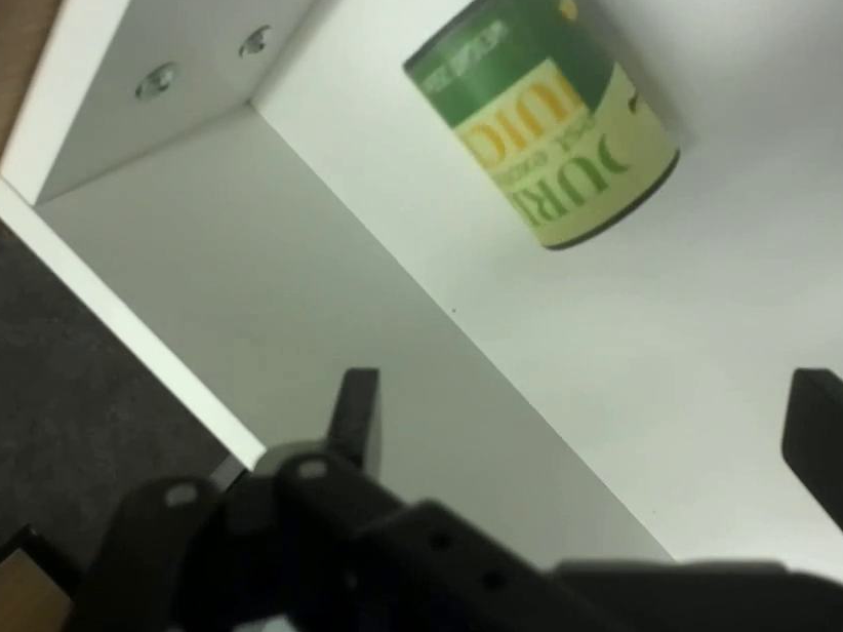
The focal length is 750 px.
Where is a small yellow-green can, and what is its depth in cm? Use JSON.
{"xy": [544, 113], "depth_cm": 17.3}
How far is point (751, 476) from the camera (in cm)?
25.5
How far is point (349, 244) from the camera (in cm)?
26.6
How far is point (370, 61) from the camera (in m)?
0.238
